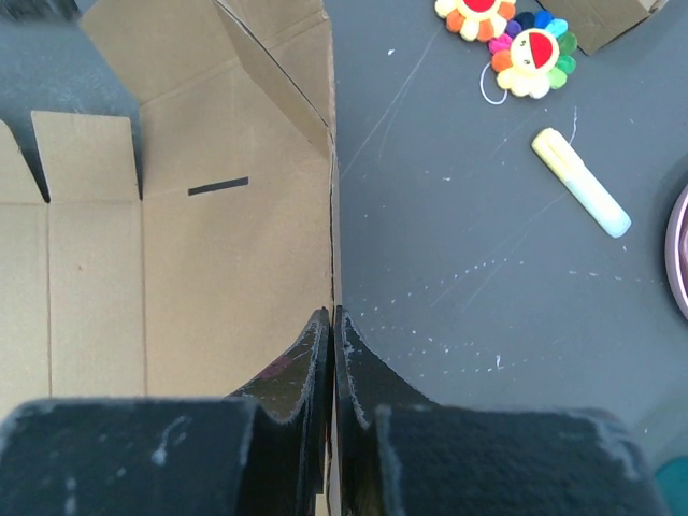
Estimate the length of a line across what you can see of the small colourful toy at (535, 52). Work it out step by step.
Real span: about 6.9 cm
Edge pixels: (498, 72), (572, 33)
Span in the image = sqrt((572 - 498)^2 + (72 - 33)^2) = 84 px
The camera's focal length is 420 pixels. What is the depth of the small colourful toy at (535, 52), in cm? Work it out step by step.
Distance from the camera = focal length * real span / span in the image = 420 * 6.9 / 84 = 34.5 cm
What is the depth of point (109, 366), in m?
0.272
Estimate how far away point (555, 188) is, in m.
0.373
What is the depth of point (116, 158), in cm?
26.8
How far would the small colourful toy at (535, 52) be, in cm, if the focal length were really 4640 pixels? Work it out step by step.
Distance from the camera = focal length * real span / span in the image = 4640 * 6.9 / 84 = 381.1 cm
